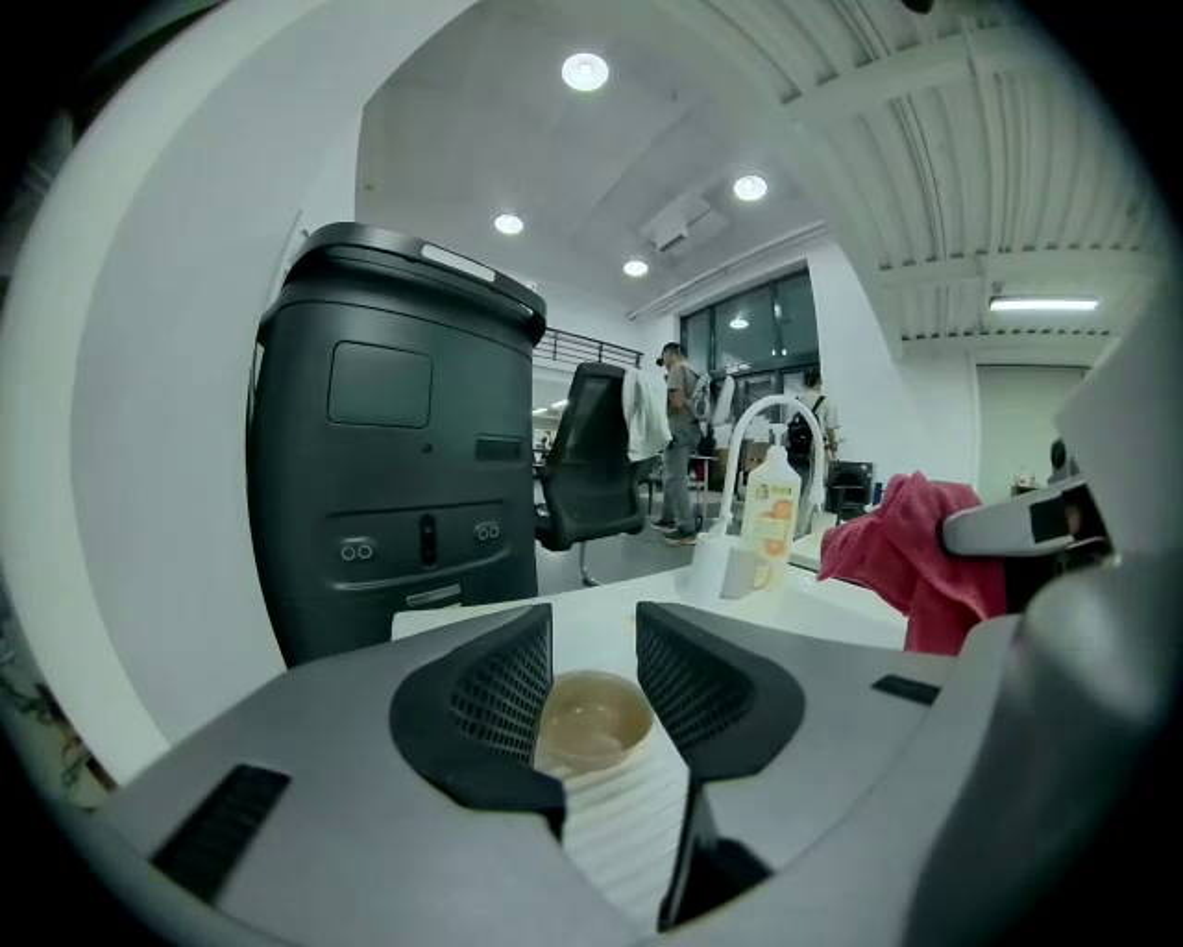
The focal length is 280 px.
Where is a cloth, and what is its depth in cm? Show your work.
Location: (642, 396)
Edge pixels: (641, 373), (651, 455)
Size in the image = √((651 − 641)² + (455 − 373)²) = 83 px
Actual size ≈ 26.8 cm
Depth = focal length × actual size / size in the image = 280 × 26.8 / 83 = 90.4 cm
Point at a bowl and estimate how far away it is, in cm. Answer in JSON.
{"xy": [597, 718], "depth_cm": 21.2}
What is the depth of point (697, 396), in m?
2.05
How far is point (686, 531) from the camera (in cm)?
241.2
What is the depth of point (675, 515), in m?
2.47
